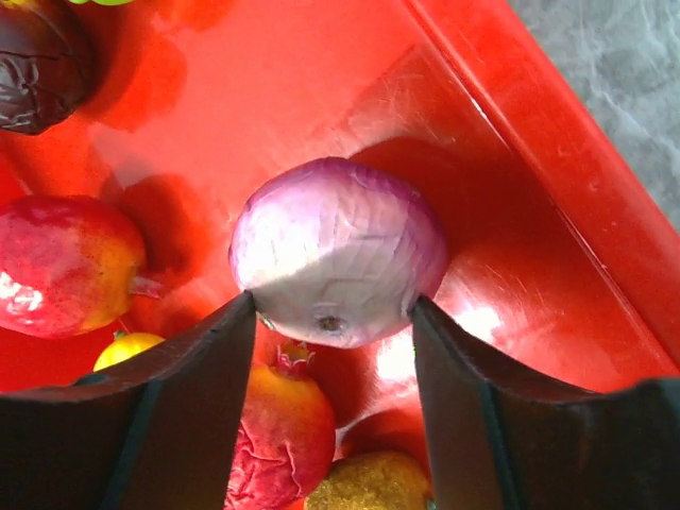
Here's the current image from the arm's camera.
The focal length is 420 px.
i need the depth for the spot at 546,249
Approximately 15.6cm.
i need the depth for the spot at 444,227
Approximately 17.0cm.
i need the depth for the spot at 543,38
Approximately 14.1cm.
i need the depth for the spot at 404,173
Approximately 17.0cm.
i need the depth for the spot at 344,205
Approximately 12.6cm.
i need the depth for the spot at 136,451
Approximately 6.4cm.
